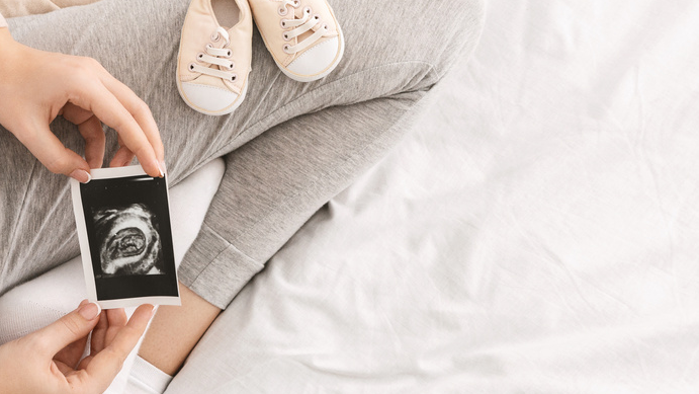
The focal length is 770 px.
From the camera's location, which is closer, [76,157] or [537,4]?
[76,157]

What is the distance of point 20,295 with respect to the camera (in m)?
0.84

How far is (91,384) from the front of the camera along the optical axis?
0.79m

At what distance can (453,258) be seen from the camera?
0.97 m

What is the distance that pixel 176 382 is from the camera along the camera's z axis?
945mm

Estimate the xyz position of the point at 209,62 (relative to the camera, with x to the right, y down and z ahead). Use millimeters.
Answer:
(-152, -146, 842)

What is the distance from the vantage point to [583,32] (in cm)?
109

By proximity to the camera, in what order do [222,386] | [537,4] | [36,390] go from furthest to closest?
[537,4] → [222,386] → [36,390]

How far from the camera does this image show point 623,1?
1111 mm

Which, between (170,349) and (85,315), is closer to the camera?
(85,315)

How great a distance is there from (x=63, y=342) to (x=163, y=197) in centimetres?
19

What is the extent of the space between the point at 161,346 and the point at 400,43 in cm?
48

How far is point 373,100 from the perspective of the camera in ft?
3.14

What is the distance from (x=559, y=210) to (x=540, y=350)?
198mm

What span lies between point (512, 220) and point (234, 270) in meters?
0.36

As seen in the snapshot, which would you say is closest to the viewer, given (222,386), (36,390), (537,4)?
(36,390)

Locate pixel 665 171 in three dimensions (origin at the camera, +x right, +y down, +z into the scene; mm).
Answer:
(413, -33, 1003)

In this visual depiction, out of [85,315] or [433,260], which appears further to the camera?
[433,260]

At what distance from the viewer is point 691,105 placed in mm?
1037

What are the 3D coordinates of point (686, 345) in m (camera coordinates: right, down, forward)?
(0.39, 0.17, 0.88)

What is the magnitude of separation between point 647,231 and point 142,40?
0.65m

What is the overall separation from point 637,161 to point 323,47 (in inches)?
17.8

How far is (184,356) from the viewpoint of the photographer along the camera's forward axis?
0.98 m
